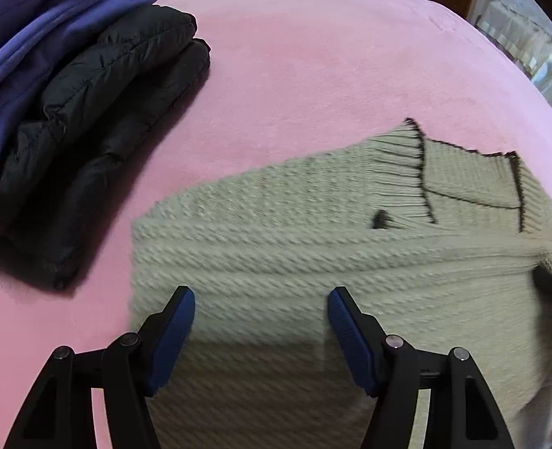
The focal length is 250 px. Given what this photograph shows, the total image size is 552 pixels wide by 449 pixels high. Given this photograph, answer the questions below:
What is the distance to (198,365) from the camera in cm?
10.0

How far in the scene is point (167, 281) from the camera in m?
0.114

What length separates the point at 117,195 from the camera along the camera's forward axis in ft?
0.454

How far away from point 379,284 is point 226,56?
242mm

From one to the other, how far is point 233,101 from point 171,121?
4.9 centimetres

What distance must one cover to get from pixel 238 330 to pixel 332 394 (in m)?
0.058

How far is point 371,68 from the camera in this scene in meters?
0.198

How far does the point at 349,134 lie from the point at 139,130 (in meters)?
0.147

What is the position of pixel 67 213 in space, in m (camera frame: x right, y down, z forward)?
(-0.128, -0.008, 0.113)

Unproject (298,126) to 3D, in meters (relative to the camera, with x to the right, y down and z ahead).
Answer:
(0.016, -0.065, 0.156)

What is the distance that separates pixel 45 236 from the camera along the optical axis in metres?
0.101

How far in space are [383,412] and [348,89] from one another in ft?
0.686

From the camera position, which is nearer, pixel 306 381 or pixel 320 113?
pixel 306 381

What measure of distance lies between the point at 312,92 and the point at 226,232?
0.131 metres

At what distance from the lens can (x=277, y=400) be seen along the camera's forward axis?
0.098 meters

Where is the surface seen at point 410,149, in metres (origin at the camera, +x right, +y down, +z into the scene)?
(0.093, -0.051, 0.147)

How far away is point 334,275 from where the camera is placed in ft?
0.387

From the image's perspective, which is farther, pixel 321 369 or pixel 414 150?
pixel 414 150

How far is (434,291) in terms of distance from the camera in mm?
119

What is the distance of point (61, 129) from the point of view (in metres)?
0.096

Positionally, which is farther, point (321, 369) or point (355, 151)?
point (355, 151)
